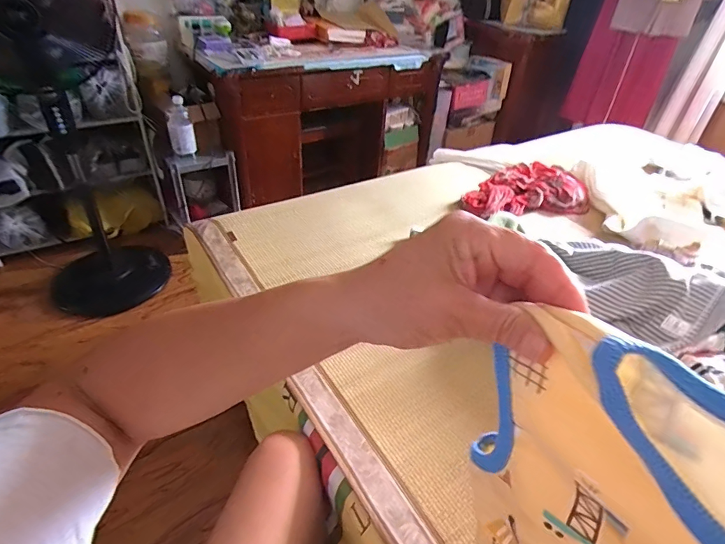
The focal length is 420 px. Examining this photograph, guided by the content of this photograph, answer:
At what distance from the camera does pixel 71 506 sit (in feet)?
0.81

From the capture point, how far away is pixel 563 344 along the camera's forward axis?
0.671 ft

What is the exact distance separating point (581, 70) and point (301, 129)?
4.384 feet

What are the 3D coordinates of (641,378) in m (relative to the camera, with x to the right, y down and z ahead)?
(0.122, 0.046, 0.183)

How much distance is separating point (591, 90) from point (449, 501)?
2.06 metres

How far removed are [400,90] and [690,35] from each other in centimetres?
126.5

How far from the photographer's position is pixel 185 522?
91.9 cm

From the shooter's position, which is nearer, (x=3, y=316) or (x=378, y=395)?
(x=378, y=395)

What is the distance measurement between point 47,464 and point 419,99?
190.1cm

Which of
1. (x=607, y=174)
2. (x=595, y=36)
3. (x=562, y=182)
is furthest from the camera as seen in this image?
(x=595, y=36)

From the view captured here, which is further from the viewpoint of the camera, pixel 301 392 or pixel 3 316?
pixel 3 316

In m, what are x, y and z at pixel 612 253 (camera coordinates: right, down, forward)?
(0.442, -0.032, 0.741)

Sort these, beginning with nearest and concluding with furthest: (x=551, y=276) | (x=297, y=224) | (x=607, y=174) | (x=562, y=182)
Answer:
(x=551, y=276) < (x=297, y=224) < (x=562, y=182) < (x=607, y=174)

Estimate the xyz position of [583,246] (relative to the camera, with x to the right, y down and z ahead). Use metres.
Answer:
(0.419, -0.048, 0.795)

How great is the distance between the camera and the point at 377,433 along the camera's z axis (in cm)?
60.4

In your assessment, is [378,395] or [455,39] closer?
[378,395]

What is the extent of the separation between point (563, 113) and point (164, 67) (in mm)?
1788

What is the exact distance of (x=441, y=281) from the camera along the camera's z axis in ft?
0.72

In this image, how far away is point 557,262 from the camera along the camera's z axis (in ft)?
0.70

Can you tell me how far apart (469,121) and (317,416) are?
1.86 m

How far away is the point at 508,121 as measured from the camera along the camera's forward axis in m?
2.17

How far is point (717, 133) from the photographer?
78.45 inches

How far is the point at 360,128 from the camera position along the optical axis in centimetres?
181.0
